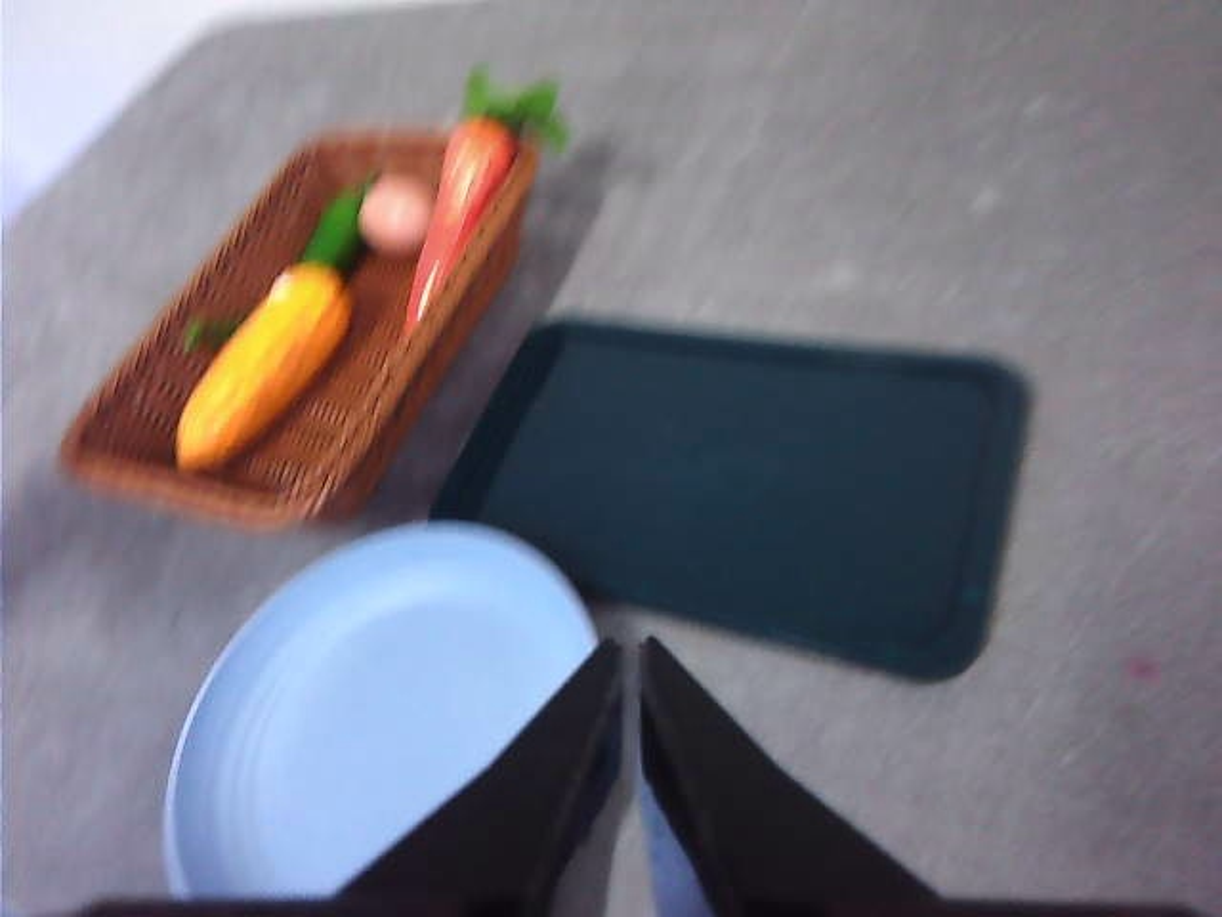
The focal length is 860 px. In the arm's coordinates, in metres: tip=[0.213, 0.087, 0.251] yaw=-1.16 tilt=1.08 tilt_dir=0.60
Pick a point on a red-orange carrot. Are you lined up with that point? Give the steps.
Red-orange carrot: pixel (449, 213)
Going straight down, the gripper lands: below the picture
Gap right in the picture: about -0.157 m
Gap up in the picture: about 0.367 m
Picture right, in the arm's axes = (cos(yaw), sin(yaw)) = (cos(-1.16), sin(-1.16)) = (0.399, -0.917)
Picture up, in the arm's axes = (-sin(yaw), cos(yaw)) = (0.917, 0.399)
Move = gap right * picture right + gap up * picture up = -0.157 * (0.399, -0.917) + 0.367 * (0.917, 0.399) = (0.274, 0.290) m
New position = tip + move = (0.213, 0.087) + (0.274, 0.290) = (0.487, 0.377) m
Length of the move = sqrt(0.274^2 + 0.290^2) = 0.399 m
Lined up (within 0.02 m)? 0.399 >= 0.02, so no
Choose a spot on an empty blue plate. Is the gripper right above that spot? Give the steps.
Empty blue plate: pixel (384, 700)
Going straight down, the gripper lands: below the picture
Gap right in the picture: about -0.188 m
Gap up in the picture: about 0.106 m
Picture right, in the arm's axes = (cos(yaw), sin(yaw)) = (cos(-1.16), sin(-1.16)) = (0.399, -0.917)
Picture up, in the arm's axes = (-sin(yaw), cos(yaw)) = (0.917, 0.399)
Move = gap right * picture right + gap up * picture up = -0.188 * (0.399, -0.917) + 0.106 * (0.917, 0.399) = (0.022, 0.215) m
New position = tip + move = (0.213, 0.087) + (0.022, 0.215) = (0.235, 0.302) m
Length of the move = sqrt(0.022^2 + 0.215^2) = 0.216 m
Lined up (within 0.02 m)? 0.216 >= 0.02, so no
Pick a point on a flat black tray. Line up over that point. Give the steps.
Flat black tray: pixel (743, 488)
Going straight down, the gripper lands: below the picture
Gap right in the picture: about -0.014 m
Gap up in the picture: about 0.188 m
Picture right, in the arm's axes = (cos(yaw), sin(yaw)) = (cos(-1.16), sin(-1.16)) = (0.399, -0.917)
Picture up, in the arm's axes = (-sin(yaw), cos(yaw)) = (0.917, 0.399)
Move = gap right * picture right + gap up * picture up = -0.014 * (0.399, -0.917) + 0.188 * (0.917, 0.399) = (0.167, 0.088) m
New position = tip + move = (0.213, 0.087) + (0.167, 0.088) = (0.380, 0.175) m
Length of the move = sqrt(0.167^2 + 0.088^2) = 0.189 m
Lined up before the move (within 0.02 m)? 0.189 >= 0.02, so no
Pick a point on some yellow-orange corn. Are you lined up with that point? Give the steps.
Yellow-orange corn: pixel (262, 363)
Going straight down, the gripper lands: below the picture
Gap right in the picture: about -0.272 m
Gap up in the picture: about 0.293 m
Picture right, in the arm's axes = (cos(yaw), sin(yaw)) = (cos(-1.16), sin(-1.16)) = (0.399, -0.917)
Picture up, in the arm's axes = (-sin(yaw), cos(yaw)) = (0.917, 0.399)
Move = gap right * picture right + gap up * picture up = -0.272 * (0.399, -0.917) + 0.293 * (0.917, 0.399) = (0.160, 0.366) m
New position = tip + move = (0.213, 0.087) + (0.160, 0.366) = (0.373, 0.453) m
Length of the move = sqrt(0.160^2 + 0.366^2) = 0.399 m
Lined up (within 0.02 m)? 0.399 >= 0.02, so no
